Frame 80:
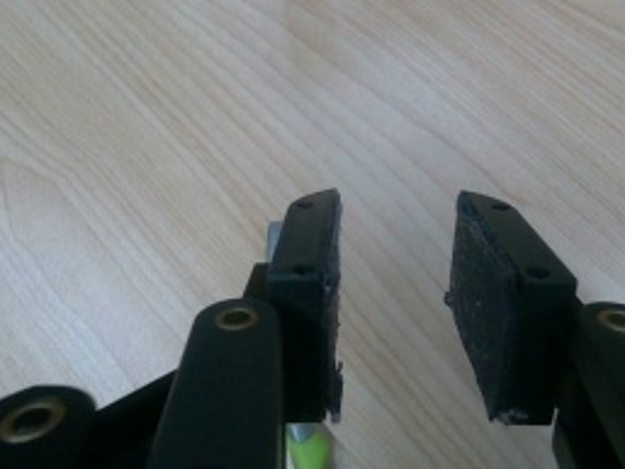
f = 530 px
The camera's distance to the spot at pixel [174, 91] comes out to 20.8 centimetres.
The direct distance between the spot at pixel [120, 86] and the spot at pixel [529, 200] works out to 16.2 centimetres.
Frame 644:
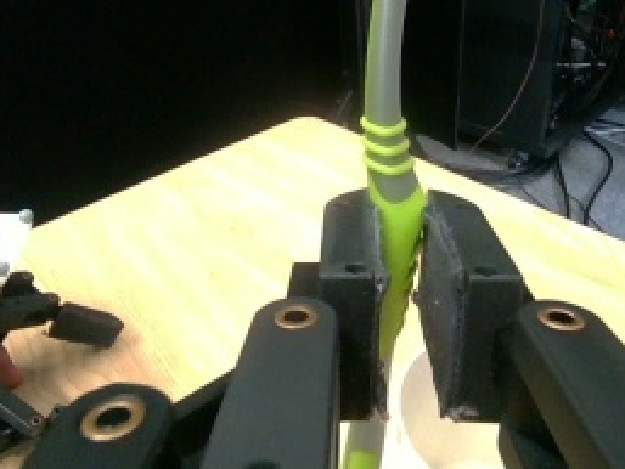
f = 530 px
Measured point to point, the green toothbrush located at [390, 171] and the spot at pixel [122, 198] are 49.1 centimetres apart.
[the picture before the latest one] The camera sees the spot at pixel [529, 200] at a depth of 18.3 centimetres.
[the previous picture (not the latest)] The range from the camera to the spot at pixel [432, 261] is 18.0 centimetres.
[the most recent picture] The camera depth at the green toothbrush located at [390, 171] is 9.3 centimetres.
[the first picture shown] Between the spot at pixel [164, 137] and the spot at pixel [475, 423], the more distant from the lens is the spot at pixel [164, 137].
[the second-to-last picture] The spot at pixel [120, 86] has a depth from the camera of 21.1 centimetres.
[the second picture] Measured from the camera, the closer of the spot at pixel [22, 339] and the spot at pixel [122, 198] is the spot at pixel [22, 339].
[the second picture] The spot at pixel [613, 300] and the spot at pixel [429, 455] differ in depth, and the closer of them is the spot at pixel [429, 455].
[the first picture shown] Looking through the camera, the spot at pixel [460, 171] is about 18.8 centimetres away.
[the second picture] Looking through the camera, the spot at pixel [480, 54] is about 153.1 centimetres away.
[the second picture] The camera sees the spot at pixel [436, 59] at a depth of 159.7 centimetres.
